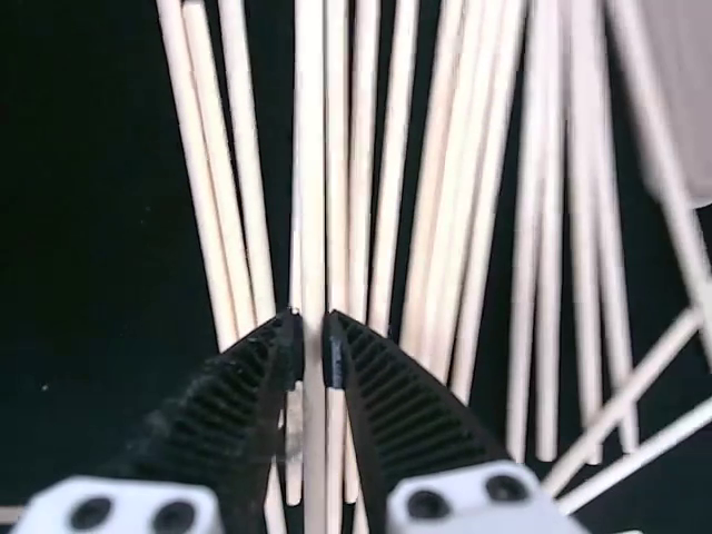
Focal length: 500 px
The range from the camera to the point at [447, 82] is 6.1 inches.
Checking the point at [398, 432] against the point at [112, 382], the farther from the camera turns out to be the point at [112, 382].
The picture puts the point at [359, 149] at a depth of 6.1 inches.
